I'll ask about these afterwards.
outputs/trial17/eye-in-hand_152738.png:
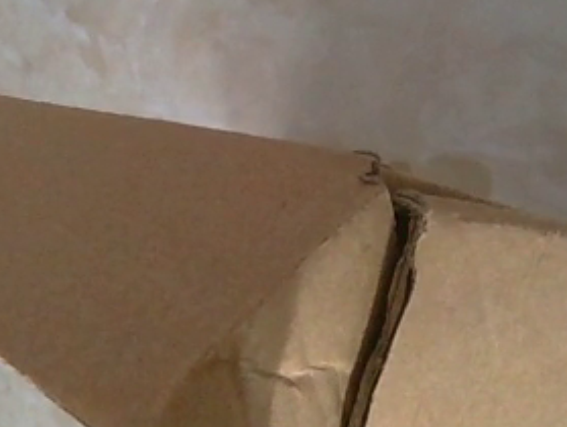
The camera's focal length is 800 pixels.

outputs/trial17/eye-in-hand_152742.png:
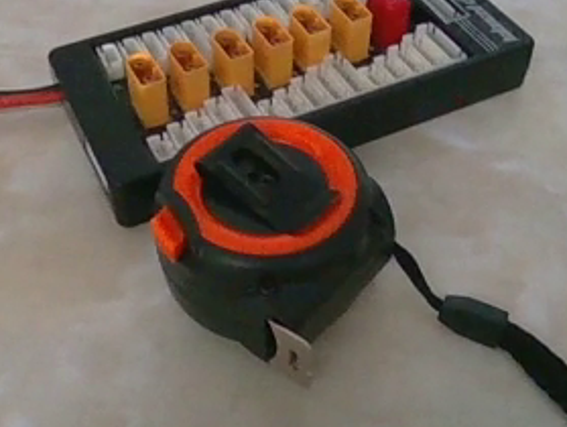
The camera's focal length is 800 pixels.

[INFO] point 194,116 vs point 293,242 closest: Point 293,242.
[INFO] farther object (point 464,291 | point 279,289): Point 464,291.
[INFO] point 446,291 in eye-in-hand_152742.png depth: 214mm.
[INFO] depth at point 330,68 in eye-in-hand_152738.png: 299mm.
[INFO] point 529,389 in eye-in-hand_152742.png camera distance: 198mm.
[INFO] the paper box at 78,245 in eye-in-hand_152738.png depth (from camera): 103mm.
